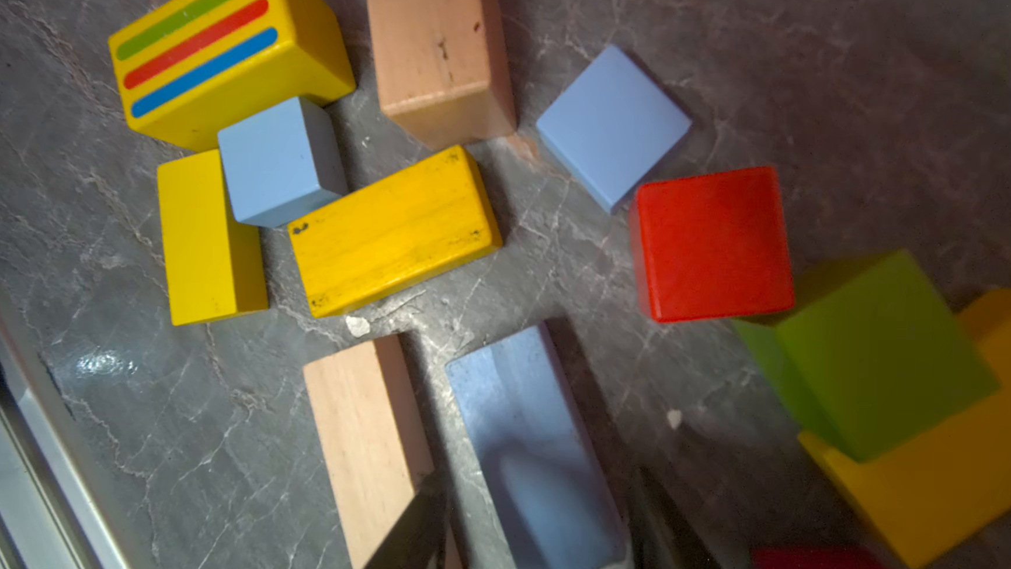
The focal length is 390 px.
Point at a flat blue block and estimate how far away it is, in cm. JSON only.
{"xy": [611, 125], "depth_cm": 10.3}
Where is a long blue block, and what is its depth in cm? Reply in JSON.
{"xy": [515, 409], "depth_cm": 10.5}
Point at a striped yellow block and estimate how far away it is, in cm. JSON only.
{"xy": [223, 49], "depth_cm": 10.8}
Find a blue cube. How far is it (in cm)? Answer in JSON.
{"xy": [278, 162], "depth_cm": 12.0}
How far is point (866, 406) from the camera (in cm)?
7.8
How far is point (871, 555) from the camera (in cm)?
10.0
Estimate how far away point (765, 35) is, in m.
0.11
